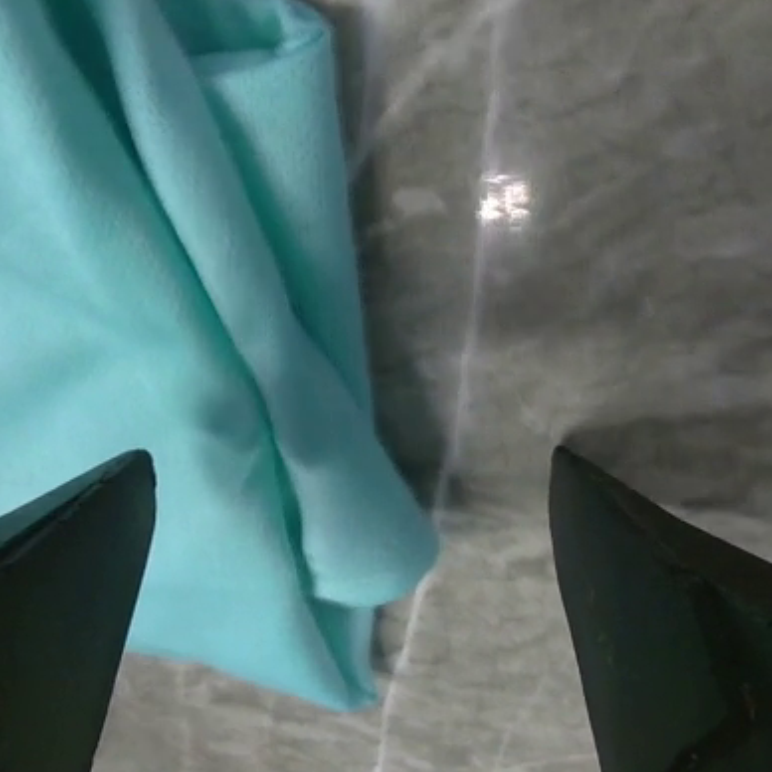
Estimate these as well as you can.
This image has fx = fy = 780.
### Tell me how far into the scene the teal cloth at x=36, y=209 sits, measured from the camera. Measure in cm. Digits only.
12.3

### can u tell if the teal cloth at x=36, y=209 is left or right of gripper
left

